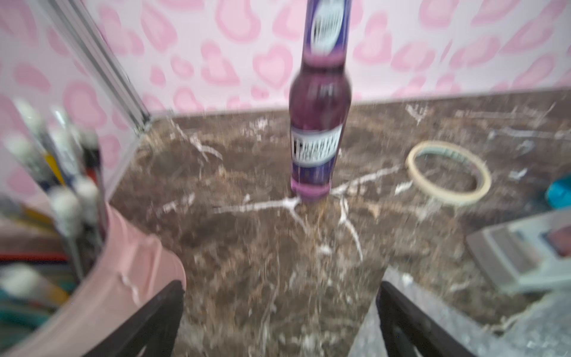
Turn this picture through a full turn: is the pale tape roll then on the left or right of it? right
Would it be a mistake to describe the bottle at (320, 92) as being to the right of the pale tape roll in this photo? yes
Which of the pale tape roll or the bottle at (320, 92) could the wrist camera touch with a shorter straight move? the bottle
